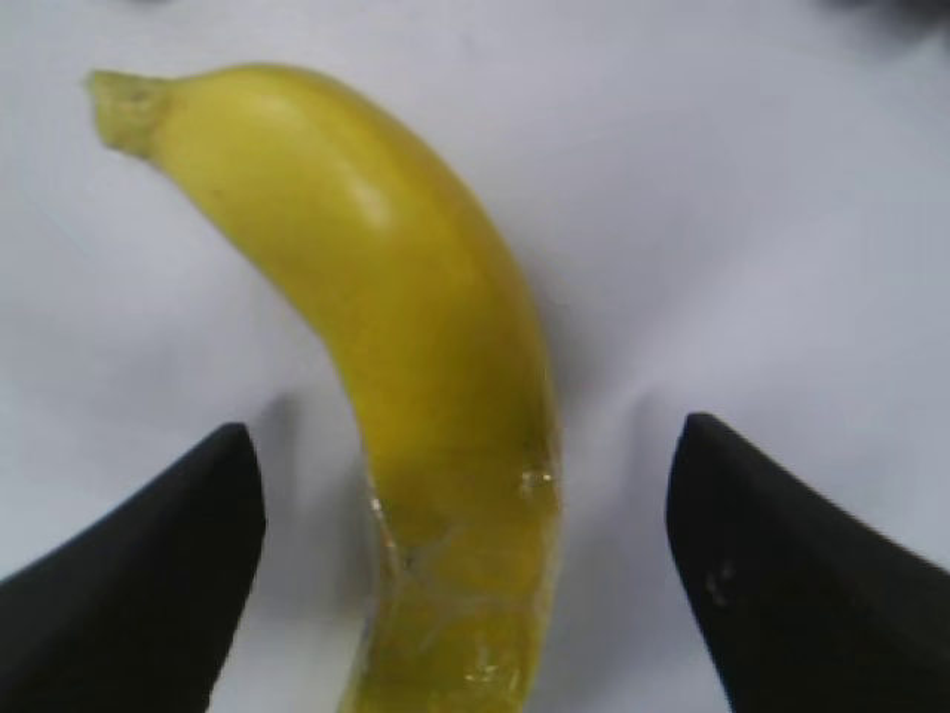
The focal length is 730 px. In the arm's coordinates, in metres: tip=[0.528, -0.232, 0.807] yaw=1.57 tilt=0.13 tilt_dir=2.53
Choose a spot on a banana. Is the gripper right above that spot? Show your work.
Banana: at (403, 342)
Spot straight below the gripper: (471, 482)
Offset right in the image ≈ -0.011 m
Offset up in the image ≈ 0.027 m
Image right, in the arm's axes = (cos(yaw), sin(yaw)) = (cos(1.57), sin(1.57)) = (0.001, 1.000)
Image up, in the arm's axes = (-sin(yaw), cos(yaw)) = (-1.000, 0.001)
Move = offset right * image right + offset up * image up = -0.011 * (0.001, 1.000) + 0.027 * (-1.000, 0.001) = (-0.027, -0.011) m
Target = tip + move = (0.528, -0.232) + (-0.027, -0.011) = (0.501, -0.243) m
Distance to move = sqrt((-0.027)^2 + (-0.011)^2) = 0.029 m
Lined up (within 0.02 m)? 0.029 >= 0.02, so no
